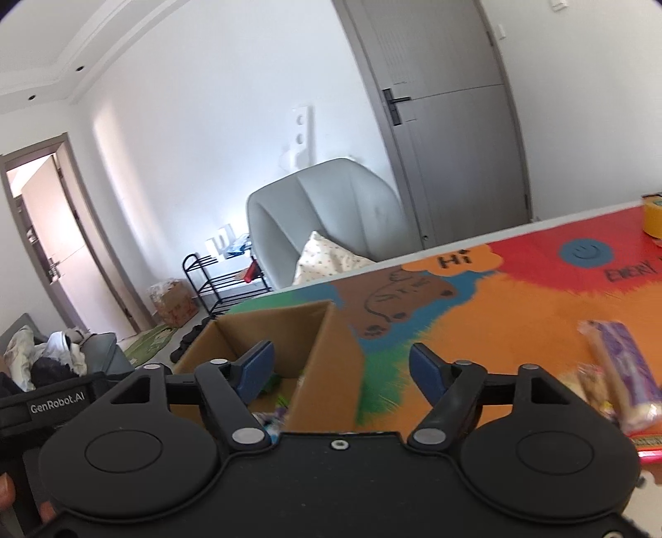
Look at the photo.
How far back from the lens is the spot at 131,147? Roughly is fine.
1.9m
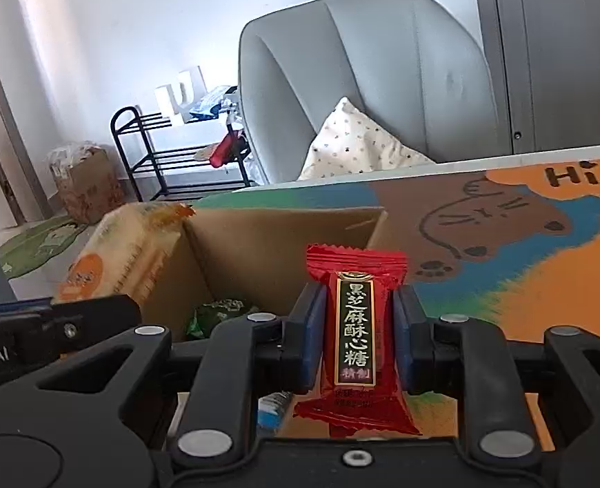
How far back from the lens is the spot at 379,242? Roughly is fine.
0.3m
